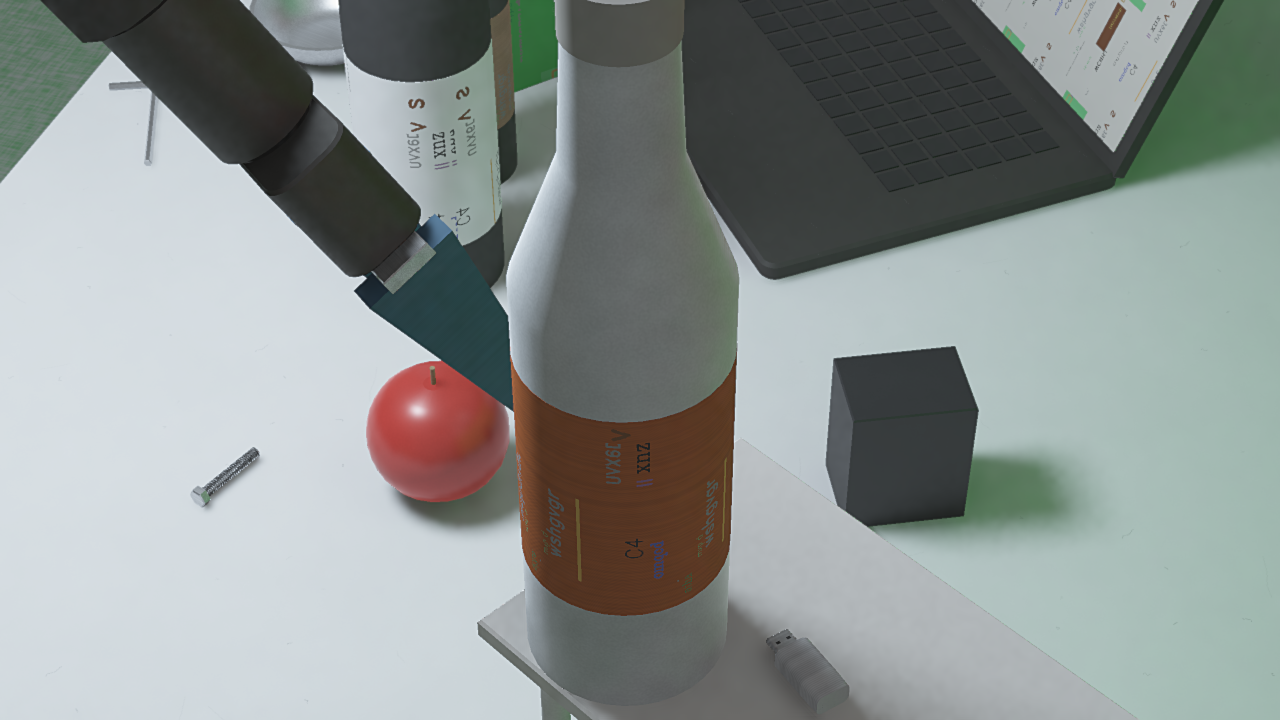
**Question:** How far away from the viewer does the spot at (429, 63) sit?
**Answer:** Relative to the camera, the spot at (429, 63) sits at a depth of 108.8 cm.

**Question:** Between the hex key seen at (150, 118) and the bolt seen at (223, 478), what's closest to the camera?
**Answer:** When the hex key seen at (150, 118) and the bolt seen at (223, 478) are compared by distance to the camera, the closer is the bolt.

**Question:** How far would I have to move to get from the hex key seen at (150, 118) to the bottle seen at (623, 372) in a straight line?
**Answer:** The distance separating the hex key seen at (150, 118) and the bottle seen at (623, 372) is roughly 83.8 cm.

